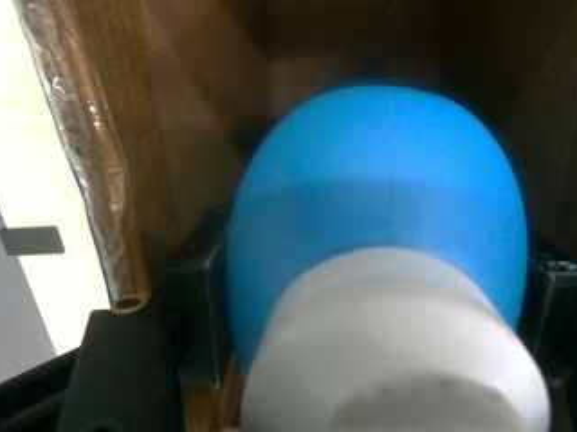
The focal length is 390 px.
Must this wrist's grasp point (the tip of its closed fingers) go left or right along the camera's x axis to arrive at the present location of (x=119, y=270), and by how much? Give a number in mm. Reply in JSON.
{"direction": "left", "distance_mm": 50}

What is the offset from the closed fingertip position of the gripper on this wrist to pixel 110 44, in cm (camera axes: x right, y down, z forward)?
(-4.9, -3.7, -4.3)

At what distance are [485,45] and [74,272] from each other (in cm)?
30.5

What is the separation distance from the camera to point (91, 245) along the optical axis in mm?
294

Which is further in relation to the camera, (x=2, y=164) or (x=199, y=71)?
(x=2, y=164)

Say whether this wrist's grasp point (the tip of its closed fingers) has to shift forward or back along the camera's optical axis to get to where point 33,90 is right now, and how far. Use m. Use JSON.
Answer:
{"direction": "forward", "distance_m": 0.144}

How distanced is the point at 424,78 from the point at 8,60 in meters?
0.249

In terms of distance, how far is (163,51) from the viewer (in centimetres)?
8.9

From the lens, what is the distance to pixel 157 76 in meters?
0.086

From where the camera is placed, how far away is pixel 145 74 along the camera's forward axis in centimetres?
8.1

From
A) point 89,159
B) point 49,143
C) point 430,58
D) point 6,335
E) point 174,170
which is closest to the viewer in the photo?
point 89,159

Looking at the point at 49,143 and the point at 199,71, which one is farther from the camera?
the point at 49,143

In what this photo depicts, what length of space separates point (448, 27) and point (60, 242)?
0.951 ft

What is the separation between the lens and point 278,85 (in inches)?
8.73

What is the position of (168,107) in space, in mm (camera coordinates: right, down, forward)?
(-27, -25, 92)

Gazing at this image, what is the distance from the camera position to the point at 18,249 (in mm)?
303

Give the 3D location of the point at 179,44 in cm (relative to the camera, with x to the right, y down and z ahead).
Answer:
(-2.7, -4.2, 9.8)

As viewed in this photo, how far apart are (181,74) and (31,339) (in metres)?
1.377

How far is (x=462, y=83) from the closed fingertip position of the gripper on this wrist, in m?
0.109

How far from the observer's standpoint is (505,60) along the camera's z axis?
12.6 centimetres

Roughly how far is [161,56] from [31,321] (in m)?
1.340

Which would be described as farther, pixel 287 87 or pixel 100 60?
pixel 287 87

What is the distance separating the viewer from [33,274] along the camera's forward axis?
12.21 inches

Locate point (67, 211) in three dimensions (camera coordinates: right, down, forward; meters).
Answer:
(-0.154, -0.003, 0.286)

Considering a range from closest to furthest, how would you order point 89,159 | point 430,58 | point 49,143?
point 89,159, point 430,58, point 49,143

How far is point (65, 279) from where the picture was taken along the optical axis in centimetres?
30.9

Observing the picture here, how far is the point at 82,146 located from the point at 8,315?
1383 millimetres
